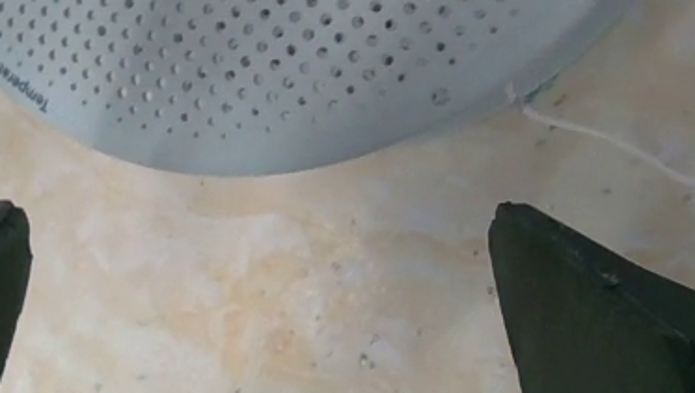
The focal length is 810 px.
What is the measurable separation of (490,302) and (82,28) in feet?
0.409

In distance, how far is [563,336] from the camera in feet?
0.388

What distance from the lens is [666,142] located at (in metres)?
0.200

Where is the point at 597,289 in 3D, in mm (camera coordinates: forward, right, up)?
(105, 31, -11)

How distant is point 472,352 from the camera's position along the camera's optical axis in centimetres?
22.3

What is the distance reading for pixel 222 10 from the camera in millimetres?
160

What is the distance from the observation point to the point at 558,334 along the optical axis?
0.120m

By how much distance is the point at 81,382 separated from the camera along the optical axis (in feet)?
0.875

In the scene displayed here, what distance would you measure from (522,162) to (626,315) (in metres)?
0.118

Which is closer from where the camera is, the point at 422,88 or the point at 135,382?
the point at 422,88

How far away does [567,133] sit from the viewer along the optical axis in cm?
20.7

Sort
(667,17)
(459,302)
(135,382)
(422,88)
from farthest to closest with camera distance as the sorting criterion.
(135,382), (459,302), (667,17), (422,88)

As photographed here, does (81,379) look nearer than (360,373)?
No

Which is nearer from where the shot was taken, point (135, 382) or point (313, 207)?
point (313, 207)

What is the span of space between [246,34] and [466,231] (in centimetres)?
8.8

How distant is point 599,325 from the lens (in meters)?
0.105

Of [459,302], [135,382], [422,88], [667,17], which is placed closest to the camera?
[422,88]

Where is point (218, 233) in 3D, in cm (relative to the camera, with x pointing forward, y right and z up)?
(24.3, -3.9, -1.1)

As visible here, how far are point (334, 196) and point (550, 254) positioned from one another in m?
0.113

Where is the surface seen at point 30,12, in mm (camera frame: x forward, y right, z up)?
(176, -73, 42)

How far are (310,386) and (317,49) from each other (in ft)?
0.388

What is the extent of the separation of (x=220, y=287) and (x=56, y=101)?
0.289ft

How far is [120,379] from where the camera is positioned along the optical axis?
0.262m
